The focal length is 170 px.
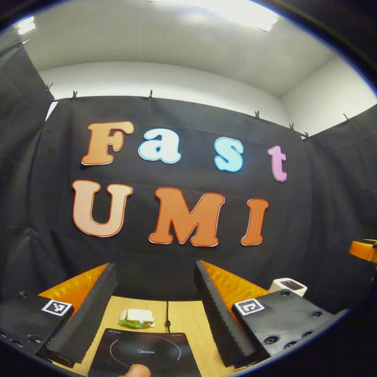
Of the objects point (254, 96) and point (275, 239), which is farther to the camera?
point (254, 96)

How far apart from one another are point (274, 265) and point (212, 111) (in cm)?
121.7

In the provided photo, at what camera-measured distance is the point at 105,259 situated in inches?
24.88

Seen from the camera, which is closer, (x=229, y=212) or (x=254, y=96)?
(x=229, y=212)

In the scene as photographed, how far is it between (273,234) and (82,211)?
3.580 feet

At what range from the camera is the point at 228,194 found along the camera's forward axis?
2.913 ft

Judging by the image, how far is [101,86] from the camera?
96.5 centimetres

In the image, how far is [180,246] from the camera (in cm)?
73.4

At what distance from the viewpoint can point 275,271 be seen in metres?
0.836

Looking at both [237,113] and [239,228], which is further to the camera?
[237,113]

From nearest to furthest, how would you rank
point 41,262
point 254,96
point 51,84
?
point 41,262
point 51,84
point 254,96

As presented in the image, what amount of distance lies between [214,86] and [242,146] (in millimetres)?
776

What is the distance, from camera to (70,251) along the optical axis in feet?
1.986

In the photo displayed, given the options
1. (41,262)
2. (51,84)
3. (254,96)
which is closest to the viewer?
(41,262)

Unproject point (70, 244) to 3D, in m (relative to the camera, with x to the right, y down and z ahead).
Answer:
(-0.555, 0.315, 0.618)

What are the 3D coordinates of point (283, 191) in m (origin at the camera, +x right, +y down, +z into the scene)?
(0.658, 0.020, 1.007)

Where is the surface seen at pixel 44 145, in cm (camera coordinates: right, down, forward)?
(-79.8, -29.0, 66.2)

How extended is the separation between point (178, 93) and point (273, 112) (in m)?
0.999

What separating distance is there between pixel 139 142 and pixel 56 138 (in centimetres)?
52.7

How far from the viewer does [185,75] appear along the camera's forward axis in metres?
1.191

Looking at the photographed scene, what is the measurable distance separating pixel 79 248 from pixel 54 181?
1.442 feet

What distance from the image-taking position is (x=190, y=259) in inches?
29.02

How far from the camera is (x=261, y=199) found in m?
0.933
